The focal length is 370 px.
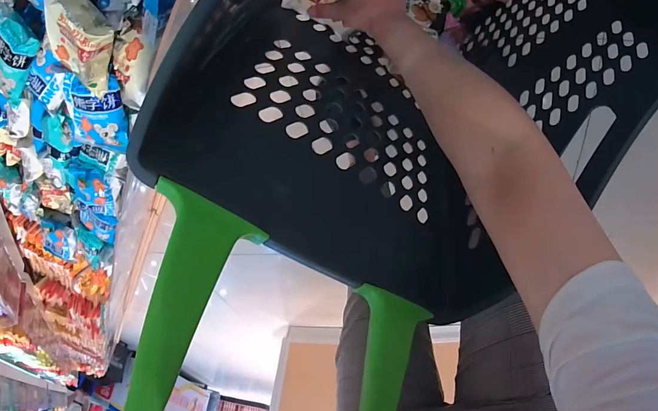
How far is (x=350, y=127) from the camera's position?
419mm

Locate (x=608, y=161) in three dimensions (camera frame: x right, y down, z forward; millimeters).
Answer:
(286, -41, 292)

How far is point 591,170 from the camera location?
1.004 feet

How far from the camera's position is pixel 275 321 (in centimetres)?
208.0

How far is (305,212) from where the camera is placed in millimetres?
338

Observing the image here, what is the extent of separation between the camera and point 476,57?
554 millimetres

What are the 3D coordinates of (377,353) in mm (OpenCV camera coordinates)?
(46, 145, 334)

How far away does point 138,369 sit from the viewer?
20.8 cm

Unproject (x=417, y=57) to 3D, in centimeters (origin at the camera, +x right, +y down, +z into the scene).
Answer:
(8.6, -14.5, 33.1)

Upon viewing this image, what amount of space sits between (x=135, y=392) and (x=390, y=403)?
22.6 cm

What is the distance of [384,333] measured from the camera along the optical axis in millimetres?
341

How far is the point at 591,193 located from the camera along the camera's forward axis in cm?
30.0

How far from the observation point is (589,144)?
0.31m
